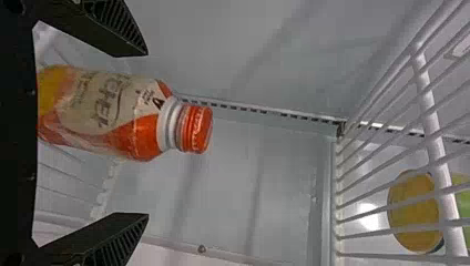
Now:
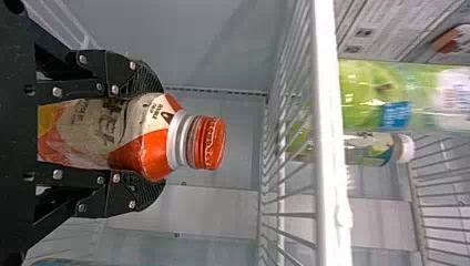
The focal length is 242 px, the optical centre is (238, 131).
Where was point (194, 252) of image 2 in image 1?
out of view
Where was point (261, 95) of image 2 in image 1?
[330, 123]
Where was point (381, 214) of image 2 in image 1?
out of view
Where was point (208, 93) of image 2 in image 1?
[253, 113]
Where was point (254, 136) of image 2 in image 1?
[315, 184]
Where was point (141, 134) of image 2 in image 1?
moved
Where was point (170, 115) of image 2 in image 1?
moved
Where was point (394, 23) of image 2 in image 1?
out of view
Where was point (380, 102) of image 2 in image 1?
out of view
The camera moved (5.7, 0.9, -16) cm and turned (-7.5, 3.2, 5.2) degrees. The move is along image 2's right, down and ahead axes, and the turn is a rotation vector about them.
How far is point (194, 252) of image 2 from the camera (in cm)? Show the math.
In image 1: out of view, so can't triangulate
Depth by eye ≈ 42.3 cm
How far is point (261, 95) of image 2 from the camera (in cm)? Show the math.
In image 1: (330, 123)
Lens distortion: small
Without the rotation = (330, 123) rotated by (7.5, -3.2, -5.2) degrees = (314, 84)
Parallax in x = 314 - 261 = 53 px
Pixels from centre = 314 - 238 = 76 px
Depth = (focal length · move right - pixels from centre · move ahead) / parallax = (242 · 5.7 - 76 · (-16)) / 53 = (1379.4 - (-1216)) / 53 = 2595.4 / 53 = 49.0 cm
